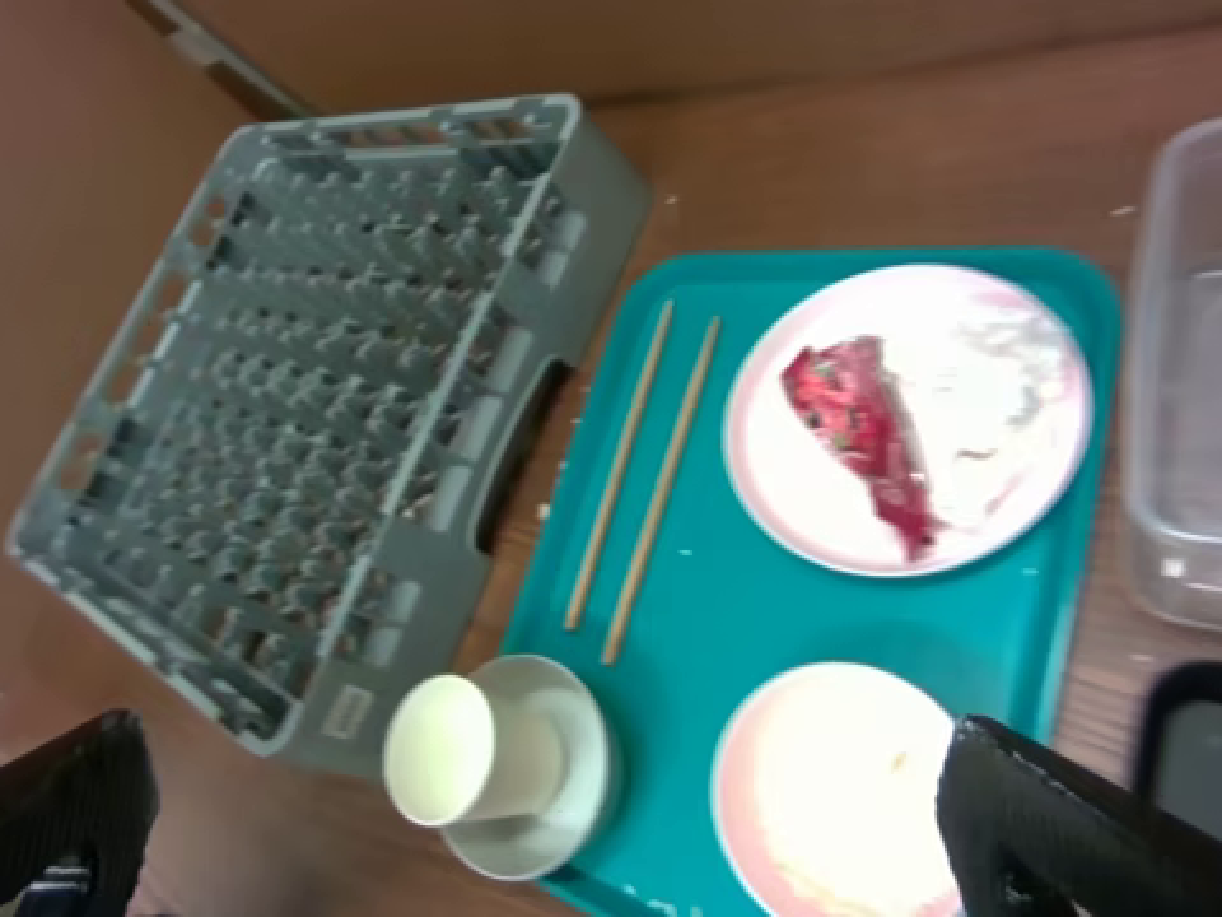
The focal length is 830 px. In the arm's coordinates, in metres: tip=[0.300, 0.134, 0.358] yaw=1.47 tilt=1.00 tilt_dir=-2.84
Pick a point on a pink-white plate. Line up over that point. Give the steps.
Pink-white plate: at (800, 495)
Spot straight below the gripper: (959, 837)
Error right in the picture ≈ -0.049 m
Error up in the picture ≈ 0.180 m
Picture right, in the arm's axes = (cos(yaw), sin(yaw)) = (cos(1.47), sin(1.47)) = (0.101, 0.995)
Picture up, in the arm's axes = (-sin(yaw), cos(yaw)) = (-0.995, 0.101)
Move = error right × picture right + error up × picture up = -0.049 × (0.101, 0.995) + 0.180 × (-0.995, 0.101) = (-0.184, -0.031) m
New position = tip + move = (0.300, 0.134) + (-0.184, -0.031) = (0.116, 0.103) m
Length of the move = √((-0.184)² + (-0.031)²) = 0.187 m
Lined up already (within 0.02 m)? 0.187 ≥ 0.02, so no
